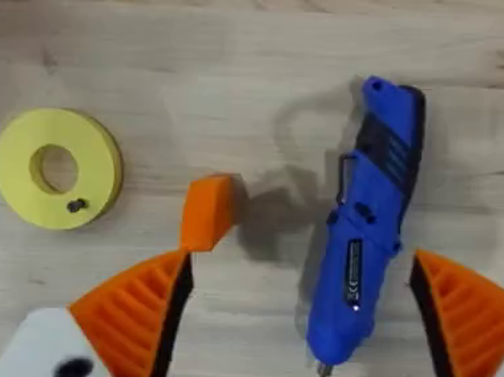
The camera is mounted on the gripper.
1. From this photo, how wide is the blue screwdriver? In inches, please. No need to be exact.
About 2 inches across.
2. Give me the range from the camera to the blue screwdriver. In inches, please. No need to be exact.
Maybe 13 inches.
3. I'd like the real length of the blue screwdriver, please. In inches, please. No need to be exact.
8 inches or so.
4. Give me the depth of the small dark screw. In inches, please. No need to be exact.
Approximately 14 inches.
